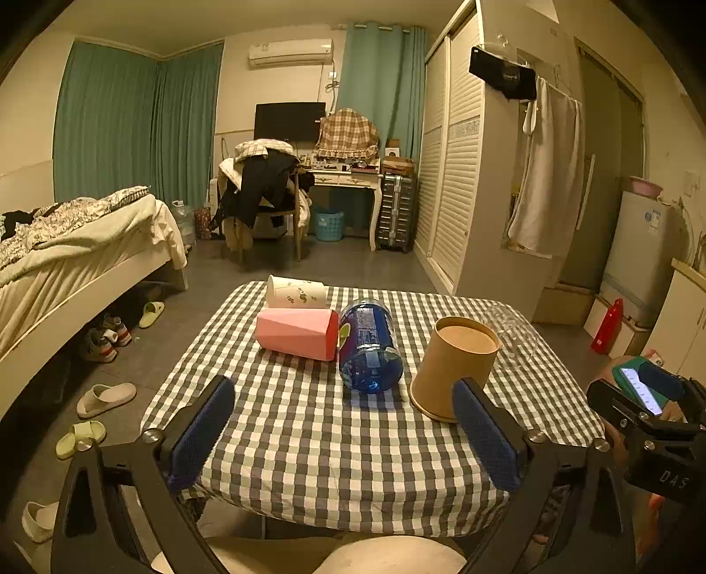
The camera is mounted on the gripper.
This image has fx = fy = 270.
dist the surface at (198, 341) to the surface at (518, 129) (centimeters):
156
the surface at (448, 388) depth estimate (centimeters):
24
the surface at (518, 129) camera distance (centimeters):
95
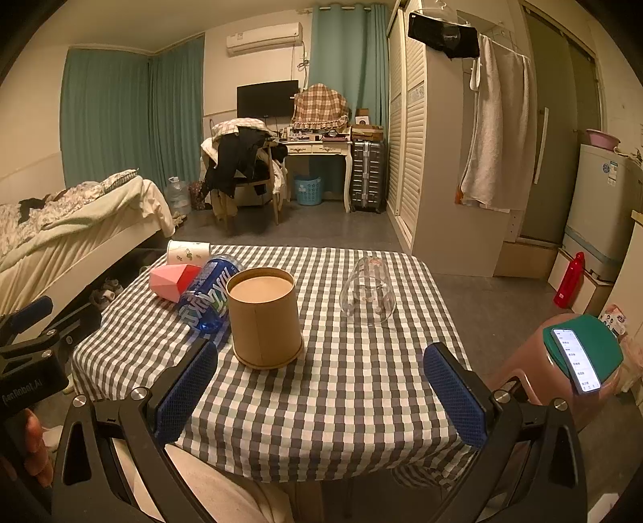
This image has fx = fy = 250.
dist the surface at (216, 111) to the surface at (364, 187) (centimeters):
211
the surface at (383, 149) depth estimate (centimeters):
213
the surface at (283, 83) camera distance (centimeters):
216
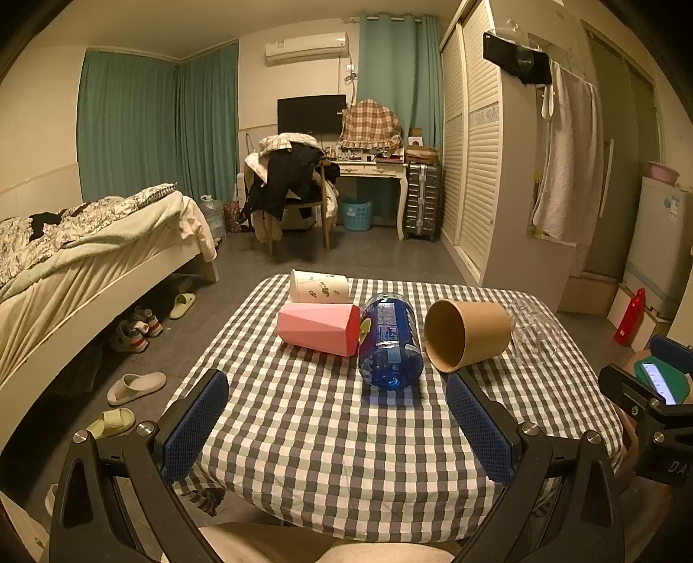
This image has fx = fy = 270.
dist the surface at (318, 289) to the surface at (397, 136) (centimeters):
249
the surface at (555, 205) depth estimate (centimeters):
95
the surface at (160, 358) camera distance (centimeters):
101
